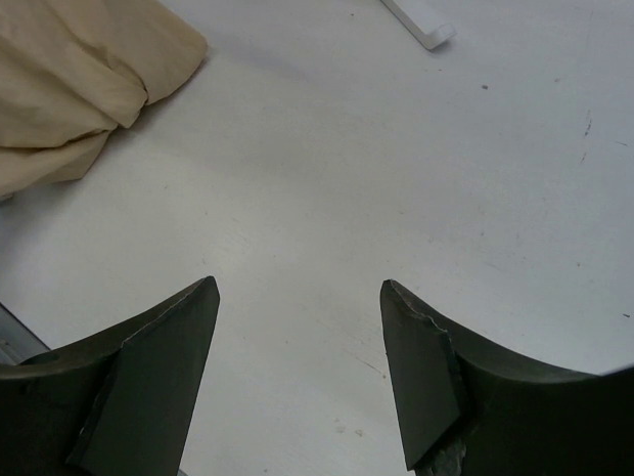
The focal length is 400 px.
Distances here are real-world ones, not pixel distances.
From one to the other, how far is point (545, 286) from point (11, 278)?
1.798 feet

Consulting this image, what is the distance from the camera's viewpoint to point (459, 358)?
0.259ft

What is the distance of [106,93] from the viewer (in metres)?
0.474

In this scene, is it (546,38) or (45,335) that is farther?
(546,38)

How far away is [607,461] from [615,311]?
0.355 m

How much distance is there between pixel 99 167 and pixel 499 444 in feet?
1.763

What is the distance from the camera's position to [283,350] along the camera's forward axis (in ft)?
1.171

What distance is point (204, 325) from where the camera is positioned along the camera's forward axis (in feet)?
0.442

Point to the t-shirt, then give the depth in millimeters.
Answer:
[71, 84], 453 millimeters

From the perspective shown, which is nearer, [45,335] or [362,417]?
[362,417]

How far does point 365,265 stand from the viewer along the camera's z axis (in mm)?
378

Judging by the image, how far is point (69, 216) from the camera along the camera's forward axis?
1.534 ft

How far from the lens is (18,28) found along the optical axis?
1.340 ft

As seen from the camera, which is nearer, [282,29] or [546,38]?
[546,38]

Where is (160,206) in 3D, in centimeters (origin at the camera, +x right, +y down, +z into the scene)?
(-17.7, -3.6, 45.1)

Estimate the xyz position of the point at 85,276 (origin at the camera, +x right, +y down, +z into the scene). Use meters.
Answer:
(-0.250, 0.042, 0.427)

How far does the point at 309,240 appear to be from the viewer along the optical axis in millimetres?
400

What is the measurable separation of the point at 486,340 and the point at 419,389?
0.021 m
